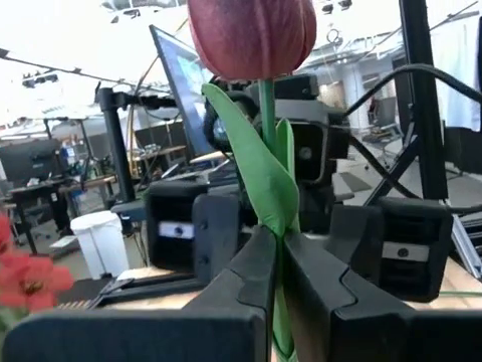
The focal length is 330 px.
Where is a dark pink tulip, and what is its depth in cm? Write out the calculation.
Location: (253, 34)
Edge pixels: (194, 39), (314, 39)
Apparent span = 314 - 194 = 120 px
True span ≈ 3.6 cm
Depth = focal length * true span / apparent span = 330 * 3.6 / 120 = 9.9 cm
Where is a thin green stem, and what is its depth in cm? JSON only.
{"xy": [267, 88], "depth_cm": 10.3}
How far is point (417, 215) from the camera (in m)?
0.181
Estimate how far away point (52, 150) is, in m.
3.980
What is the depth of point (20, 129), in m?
4.721
